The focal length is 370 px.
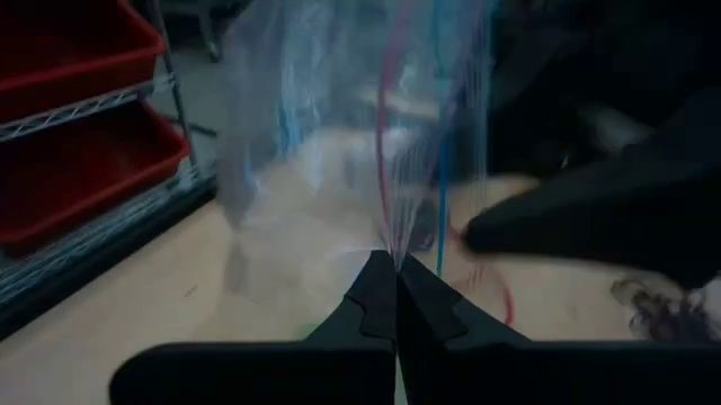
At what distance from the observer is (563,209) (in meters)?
0.10

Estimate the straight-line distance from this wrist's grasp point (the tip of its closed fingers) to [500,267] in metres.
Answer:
0.33

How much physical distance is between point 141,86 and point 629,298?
1.22 metres

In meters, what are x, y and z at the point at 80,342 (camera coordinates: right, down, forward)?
(-0.234, 0.114, 0.300)

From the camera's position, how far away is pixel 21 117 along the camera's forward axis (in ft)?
2.68

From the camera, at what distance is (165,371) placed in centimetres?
3.5

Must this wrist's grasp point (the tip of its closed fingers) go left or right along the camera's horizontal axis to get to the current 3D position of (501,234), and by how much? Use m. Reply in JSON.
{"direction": "right", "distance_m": 0.027}

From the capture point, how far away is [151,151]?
3.995ft

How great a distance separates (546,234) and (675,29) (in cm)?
9.0

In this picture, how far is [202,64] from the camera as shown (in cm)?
300.7

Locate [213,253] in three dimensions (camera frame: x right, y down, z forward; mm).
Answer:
(-160, 51, 390)

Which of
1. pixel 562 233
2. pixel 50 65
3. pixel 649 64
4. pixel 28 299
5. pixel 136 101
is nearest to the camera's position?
pixel 562 233

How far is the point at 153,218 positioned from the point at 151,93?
86.3cm

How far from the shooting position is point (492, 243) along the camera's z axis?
100 millimetres

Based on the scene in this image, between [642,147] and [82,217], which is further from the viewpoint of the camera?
[82,217]

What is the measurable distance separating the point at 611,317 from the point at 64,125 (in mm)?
1388

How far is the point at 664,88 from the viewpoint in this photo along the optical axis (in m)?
0.12

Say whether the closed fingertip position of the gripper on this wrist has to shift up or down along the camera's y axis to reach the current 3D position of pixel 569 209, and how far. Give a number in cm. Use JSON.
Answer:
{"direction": "up", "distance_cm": 1.8}

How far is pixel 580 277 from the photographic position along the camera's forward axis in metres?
0.39

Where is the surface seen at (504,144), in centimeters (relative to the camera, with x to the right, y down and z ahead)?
(5.5, -2.4, 14.3)

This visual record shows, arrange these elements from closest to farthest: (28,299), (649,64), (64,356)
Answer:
(649,64) < (64,356) < (28,299)

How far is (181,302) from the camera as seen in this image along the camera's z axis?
0.34 m

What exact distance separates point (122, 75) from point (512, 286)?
1.09 metres

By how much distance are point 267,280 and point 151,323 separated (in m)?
0.10

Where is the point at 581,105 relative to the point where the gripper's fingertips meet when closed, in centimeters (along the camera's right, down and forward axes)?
(7.8, -5.9, 3.6)

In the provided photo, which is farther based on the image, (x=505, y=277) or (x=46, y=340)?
(x=505, y=277)
